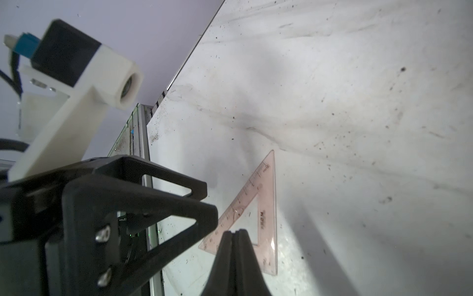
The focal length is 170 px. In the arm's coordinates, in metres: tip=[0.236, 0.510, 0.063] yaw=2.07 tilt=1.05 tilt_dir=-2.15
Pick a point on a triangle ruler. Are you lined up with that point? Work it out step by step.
Triangle ruler: at (260, 186)
Spot straight below the gripper: (272, 235)
Offset right in the image ≈ -0.007 m
Offset up in the image ≈ 0.036 m
Image right, in the arm's axes = (cos(yaw), sin(yaw)) = (cos(2.07), sin(2.07)) = (-0.479, 0.878)
Image up, in the arm's axes = (-sin(yaw), cos(yaw)) = (-0.878, -0.479)
Move = offset right * image right + offset up * image up = -0.007 * (-0.479, 0.878) + 0.036 * (-0.878, -0.479) = (-0.028, -0.023) m
Target = tip + move = (0.236, 0.510) + (-0.028, -0.023) = (0.208, 0.487) m
Length of the move = sqrt((-0.028)^2 + (-0.023)^2) = 0.036 m
Lined up (within 0.02 m)? 0.036 >= 0.02, so no
